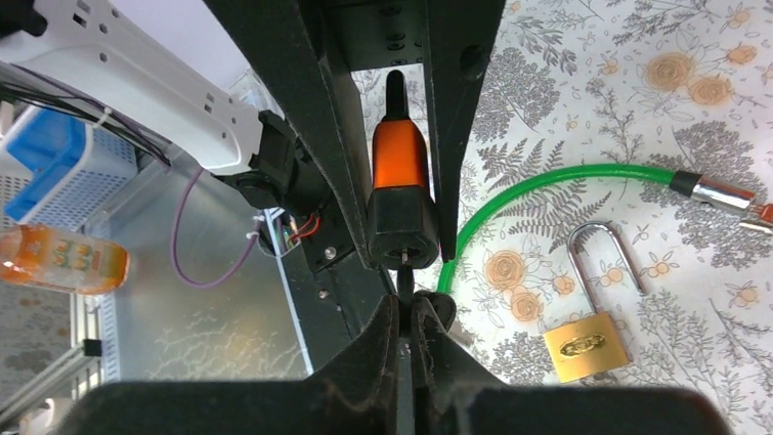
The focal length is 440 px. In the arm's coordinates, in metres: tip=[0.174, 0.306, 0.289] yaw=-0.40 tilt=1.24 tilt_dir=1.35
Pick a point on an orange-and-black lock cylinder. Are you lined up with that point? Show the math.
Orange-and-black lock cylinder: pixel (403, 225)
Spot straight below the gripper: (559, 361)
Offset right in the image ~ 0.009 m (measured in the arm's xy plane; from this camera angle, the point appears left of the landing spot)
Offset up in the image ~ 0.020 m
Image right, in the arm's axes = (cos(yaw), sin(yaw)) = (cos(-0.40), sin(-0.40)) = (0.921, -0.389)
Image up, in the arm's axes = (-sin(yaw), cos(yaw)) = (0.389, 0.921)
Move = offset right * image right + offset up * image up = 0.009 * (0.921, -0.389) + 0.020 * (0.389, 0.921) = (0.016, 0.015) m
Goal = tip + move = (0.174, 0.306) + (0.016, 0.015) = (0.190, 0.321) m
Distance to move = sqrt(0.016**2 + 0.015**2) = 0.022 m
Lined up (within 0.02 m)? 0.022 >= 0.02, so no
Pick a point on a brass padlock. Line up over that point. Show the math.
Brass padlock: pixel (585, 345)
Spot straight below the gripper: (559, 361)
Offset right in the image ~ 0.022 m
Offset up in the image ~ 0.012 m
Image right, in the arm's axes = (cos(yaw), sin(yaw)) = (cos(-0.40), sin(-0.40)) = (0.921, -0.389)
Image up, in the arm's axes = (-sin(yaw), cos(yaw)) = (0.389, 0.921)
Move = offset right * image right + offset up * image up = 0.022 * (0.921, -0.389) + 0.012 * (0.389, 0.921) = (0.025, 0.002) m
Goal = tip + move = (0.174, 0.306) + (0.025, 0.002) = (0.199, 0.308) m
Distance to move = sqrt(0.025**2 + 0.002**2) = 0.025 m
Lined up to begin with (within 0.02 m)? 0.025 >= 0.02, so no
